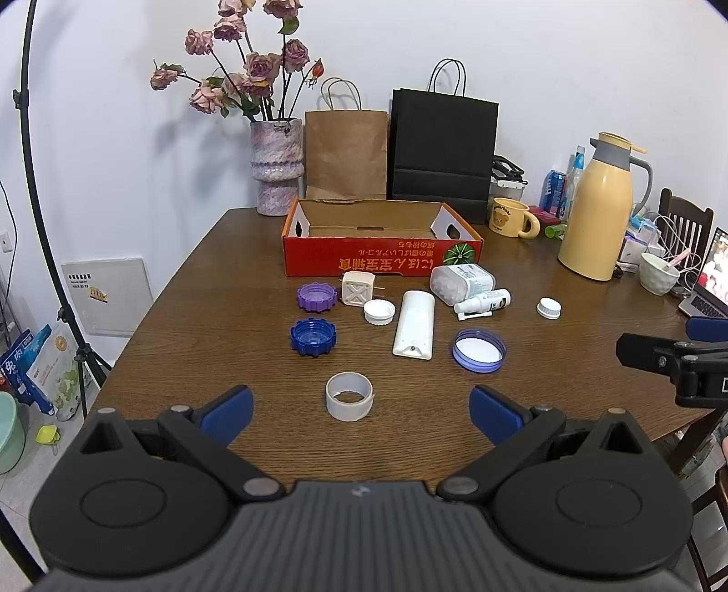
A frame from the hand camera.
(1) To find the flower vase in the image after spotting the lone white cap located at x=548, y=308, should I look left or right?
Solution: Left.
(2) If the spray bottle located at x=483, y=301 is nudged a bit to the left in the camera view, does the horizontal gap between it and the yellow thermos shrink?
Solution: No.
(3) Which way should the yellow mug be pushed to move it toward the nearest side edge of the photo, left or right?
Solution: Right.
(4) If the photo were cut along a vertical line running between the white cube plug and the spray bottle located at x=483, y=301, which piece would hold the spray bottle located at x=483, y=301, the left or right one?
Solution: Right.
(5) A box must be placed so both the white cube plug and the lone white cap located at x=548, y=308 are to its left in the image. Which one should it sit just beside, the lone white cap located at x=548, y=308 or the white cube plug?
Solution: The lone white cap.
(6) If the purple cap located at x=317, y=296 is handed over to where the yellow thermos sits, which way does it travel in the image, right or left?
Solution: Right.
